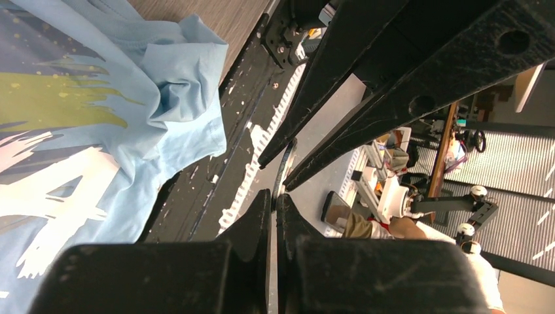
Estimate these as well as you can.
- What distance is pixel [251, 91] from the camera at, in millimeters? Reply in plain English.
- Pixel [251, 91] is at a depth of 415mm.
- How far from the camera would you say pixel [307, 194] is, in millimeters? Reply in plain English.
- In this image, the depth of pixel [307, 194] is roughly 602mm.
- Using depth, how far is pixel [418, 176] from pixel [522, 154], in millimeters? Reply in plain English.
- Pixel [418, 176] and pixel [522, 154] sit about 920mm from each other.
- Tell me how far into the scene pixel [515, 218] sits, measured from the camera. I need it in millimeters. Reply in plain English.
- The camera depth at pixel [515, 218] is 2438mm.
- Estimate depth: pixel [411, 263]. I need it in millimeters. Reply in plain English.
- Pixel [411, 263] lies at roughly 32mm from the camera.
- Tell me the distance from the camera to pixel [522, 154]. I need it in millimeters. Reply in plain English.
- The distance between the lens and pixel [522, 154] is 2652mm.
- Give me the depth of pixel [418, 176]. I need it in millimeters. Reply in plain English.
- Relative to the camera, pixel [418, 176] sits at a depth of 3002mm.
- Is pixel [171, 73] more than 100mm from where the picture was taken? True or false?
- True
